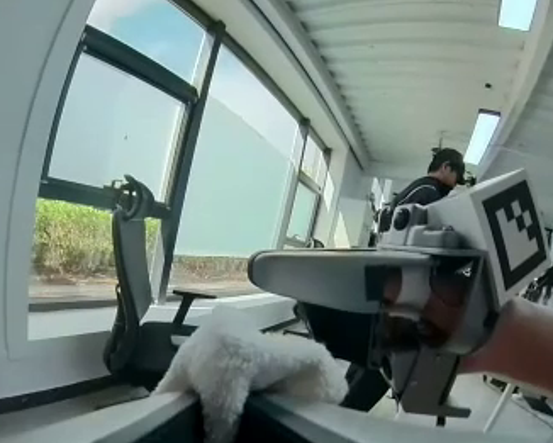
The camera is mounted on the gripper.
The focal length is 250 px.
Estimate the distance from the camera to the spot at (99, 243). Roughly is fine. 1.3 m
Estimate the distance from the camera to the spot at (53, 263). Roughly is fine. 1.1 m
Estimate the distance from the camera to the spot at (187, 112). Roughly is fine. 1.7 m
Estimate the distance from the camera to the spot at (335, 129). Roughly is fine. 3.5 m
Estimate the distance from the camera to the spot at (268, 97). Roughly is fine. 2.6 m
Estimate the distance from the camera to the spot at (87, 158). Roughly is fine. 1.1 m
